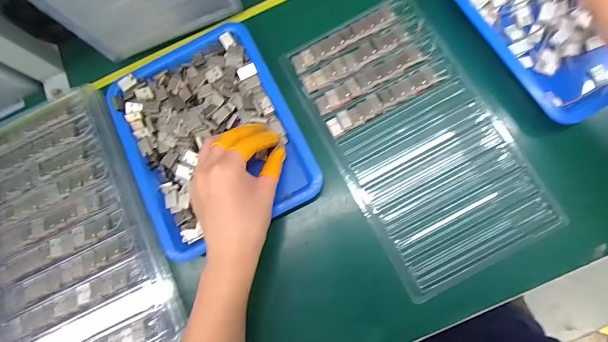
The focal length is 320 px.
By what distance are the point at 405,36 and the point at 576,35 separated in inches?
6.52

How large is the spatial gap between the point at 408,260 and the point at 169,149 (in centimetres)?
27.0

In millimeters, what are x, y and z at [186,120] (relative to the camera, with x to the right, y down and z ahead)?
(-127, -54, 343)

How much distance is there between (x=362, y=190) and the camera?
328 millimetres

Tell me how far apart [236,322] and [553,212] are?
309mm

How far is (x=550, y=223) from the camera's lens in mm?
301

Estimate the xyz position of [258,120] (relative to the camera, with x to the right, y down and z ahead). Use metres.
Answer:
(-0.049, -0.055, 0.343)

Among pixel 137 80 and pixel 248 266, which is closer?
pixel 248 266

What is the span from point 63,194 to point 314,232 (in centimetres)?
26.2

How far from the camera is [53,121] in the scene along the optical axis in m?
0.35

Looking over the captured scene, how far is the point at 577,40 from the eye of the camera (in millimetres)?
317

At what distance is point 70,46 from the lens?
0.41 meters

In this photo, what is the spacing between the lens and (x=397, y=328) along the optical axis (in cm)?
30.5

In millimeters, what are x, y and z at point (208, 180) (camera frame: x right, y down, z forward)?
(-78, 8, 261)

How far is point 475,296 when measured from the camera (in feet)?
0.99

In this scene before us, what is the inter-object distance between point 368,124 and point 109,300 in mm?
315

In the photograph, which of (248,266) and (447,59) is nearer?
(248,266)

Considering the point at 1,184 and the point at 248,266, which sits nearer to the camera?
the point at 248,266

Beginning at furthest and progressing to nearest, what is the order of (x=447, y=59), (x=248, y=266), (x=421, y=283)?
(x=447, y=59) > (x=421, y=283) > (x=248, y=266)

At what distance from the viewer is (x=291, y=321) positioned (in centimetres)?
32.5

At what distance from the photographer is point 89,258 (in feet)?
1.06

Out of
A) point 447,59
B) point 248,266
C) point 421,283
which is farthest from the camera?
point 447,59

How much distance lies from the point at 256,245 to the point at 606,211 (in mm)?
335
